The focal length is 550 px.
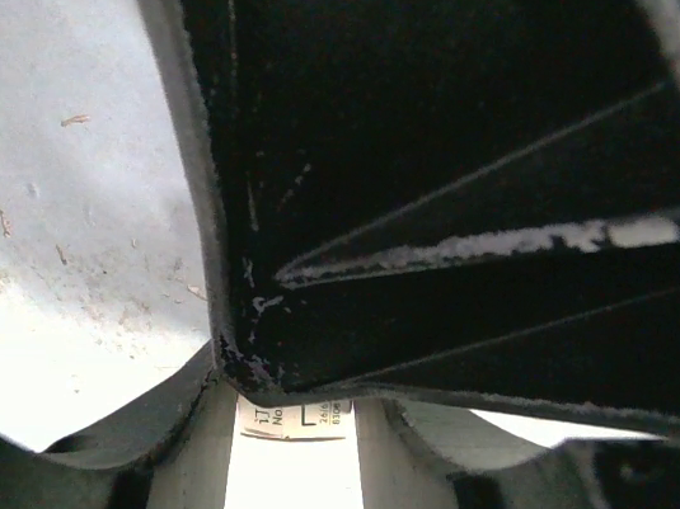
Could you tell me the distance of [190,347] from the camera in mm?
122

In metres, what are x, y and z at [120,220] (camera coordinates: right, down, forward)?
(-0.060, -0.009, 0.145)

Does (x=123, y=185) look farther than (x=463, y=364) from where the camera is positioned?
Yes

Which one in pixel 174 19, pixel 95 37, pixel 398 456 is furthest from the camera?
pixel 95 37

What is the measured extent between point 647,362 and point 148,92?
0.125 meters

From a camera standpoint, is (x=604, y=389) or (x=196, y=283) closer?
(x=604, y=389)

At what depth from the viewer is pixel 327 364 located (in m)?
0.077

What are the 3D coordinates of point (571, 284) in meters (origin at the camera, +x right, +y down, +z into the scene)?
(0.023, 0.003, 0.057)

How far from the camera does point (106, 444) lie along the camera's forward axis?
7.1cm

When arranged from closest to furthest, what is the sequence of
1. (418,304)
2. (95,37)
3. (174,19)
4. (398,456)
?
(174,19)
(418,304)
(398,456)
(95,37)

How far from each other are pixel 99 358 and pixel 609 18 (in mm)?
154

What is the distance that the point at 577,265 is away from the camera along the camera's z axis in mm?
56

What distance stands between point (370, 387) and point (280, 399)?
0.66 inches

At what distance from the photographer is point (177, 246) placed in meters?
0.146

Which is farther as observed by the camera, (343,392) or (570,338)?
(343,392)

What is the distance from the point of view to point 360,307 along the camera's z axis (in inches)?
2.68

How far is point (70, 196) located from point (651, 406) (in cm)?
14.1

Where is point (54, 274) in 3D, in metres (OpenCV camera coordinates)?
(-0.081, 0.006, 0.149)

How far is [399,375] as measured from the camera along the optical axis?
0.239 ft

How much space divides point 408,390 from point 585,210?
1.55 inches

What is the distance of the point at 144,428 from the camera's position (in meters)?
0.086

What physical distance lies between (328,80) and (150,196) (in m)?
0.106

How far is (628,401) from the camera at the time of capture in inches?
2.05
